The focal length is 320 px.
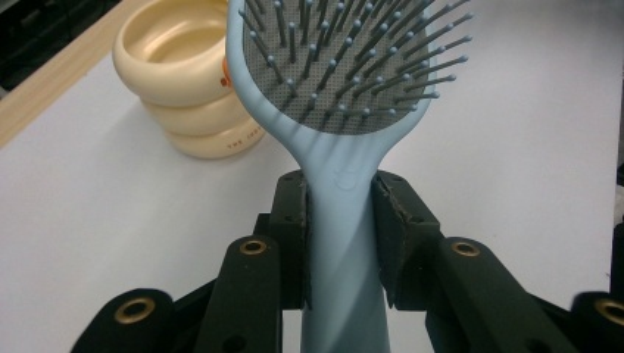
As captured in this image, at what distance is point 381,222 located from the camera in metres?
0.084

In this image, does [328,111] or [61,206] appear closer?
[328,111]

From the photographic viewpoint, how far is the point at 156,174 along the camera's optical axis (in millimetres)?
278

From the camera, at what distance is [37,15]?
1583 mm

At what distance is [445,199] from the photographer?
246 millimetres

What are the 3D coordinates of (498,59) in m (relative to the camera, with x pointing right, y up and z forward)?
(0.184, 0.115, 0.313)

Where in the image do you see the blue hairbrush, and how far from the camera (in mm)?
[346, 133], 86 mm

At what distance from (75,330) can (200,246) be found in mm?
98

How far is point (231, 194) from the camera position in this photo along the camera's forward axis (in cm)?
26.2

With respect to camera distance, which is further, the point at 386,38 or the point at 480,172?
the point at 480,172

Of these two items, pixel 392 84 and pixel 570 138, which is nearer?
pixel 392 84

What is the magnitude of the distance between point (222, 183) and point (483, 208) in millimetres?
207

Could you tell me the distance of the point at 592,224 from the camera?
0.750 feet

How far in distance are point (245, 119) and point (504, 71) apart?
25.0 centimetres

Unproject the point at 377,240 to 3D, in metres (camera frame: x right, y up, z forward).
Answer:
(0.018, -0.017, 0.087)

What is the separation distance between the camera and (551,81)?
0.294 meters

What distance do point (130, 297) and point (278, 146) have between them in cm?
22.8

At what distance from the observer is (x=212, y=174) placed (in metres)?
0.273
